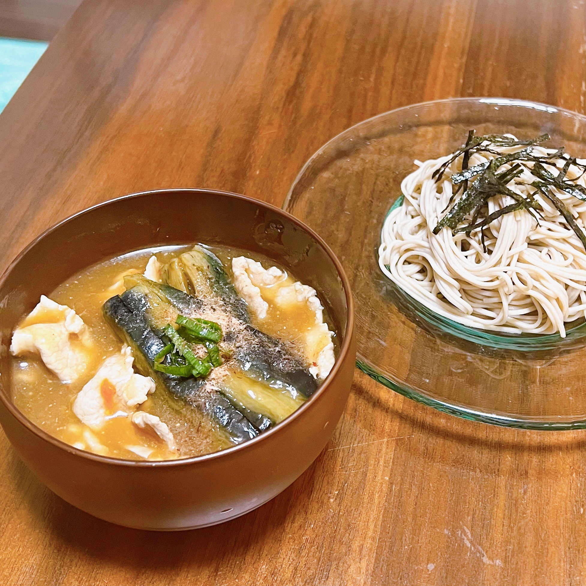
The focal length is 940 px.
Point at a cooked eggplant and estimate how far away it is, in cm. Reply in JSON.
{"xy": [176, 385], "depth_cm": 35.7}
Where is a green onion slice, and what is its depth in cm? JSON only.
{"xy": [201, 328], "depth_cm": 37.0}
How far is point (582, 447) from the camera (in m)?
0.397
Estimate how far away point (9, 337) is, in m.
0.370
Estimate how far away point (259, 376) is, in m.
0.361
